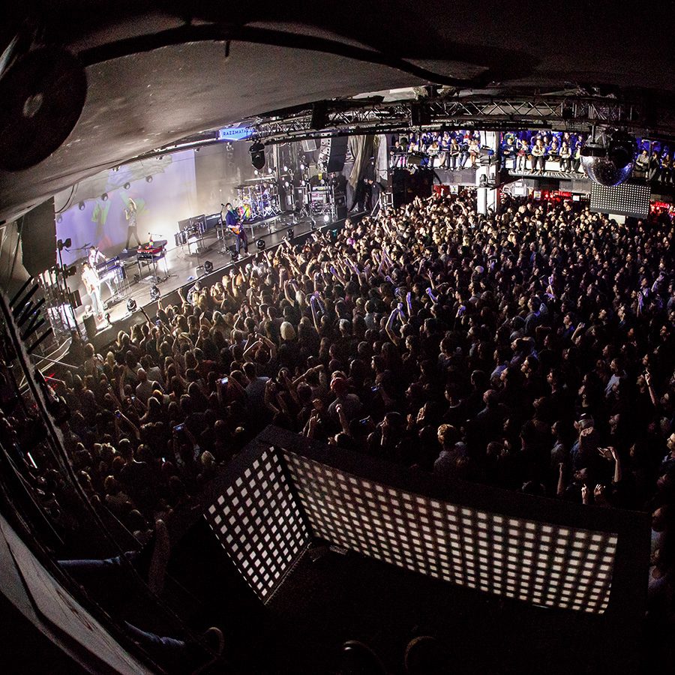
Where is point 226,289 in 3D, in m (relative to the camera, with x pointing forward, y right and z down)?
(9.07, -2.03, -0.87)

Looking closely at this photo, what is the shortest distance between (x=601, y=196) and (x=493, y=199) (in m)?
3.13

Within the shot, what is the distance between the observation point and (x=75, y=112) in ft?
5.16

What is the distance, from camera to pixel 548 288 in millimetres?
7023

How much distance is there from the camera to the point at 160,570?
5.99ft

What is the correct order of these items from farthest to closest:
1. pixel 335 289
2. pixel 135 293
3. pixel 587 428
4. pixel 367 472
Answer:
pixel 135 293, pixel 335 289, pixel 587 428, pixel 367 472

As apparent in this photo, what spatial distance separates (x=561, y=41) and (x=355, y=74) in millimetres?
1014

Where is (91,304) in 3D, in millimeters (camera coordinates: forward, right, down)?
(12070, -6012, -814)

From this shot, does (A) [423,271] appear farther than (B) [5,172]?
Yes

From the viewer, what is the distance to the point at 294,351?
629 cm

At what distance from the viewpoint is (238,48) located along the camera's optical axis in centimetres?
168

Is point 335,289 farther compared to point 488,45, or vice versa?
point 335,289

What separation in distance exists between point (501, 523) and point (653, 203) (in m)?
13.5

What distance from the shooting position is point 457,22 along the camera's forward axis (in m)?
1.64

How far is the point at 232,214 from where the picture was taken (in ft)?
55.4

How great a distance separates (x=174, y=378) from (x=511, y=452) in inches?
141

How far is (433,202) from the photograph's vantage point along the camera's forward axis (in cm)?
1471

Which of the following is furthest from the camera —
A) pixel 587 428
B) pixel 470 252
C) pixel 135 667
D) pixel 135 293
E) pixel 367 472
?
pixel 135 293

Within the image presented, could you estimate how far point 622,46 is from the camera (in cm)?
182

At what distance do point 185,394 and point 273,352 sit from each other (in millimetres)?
1302

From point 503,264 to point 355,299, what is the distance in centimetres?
267

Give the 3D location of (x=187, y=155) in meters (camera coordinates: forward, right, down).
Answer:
(18.12, -5.51, -6.66)
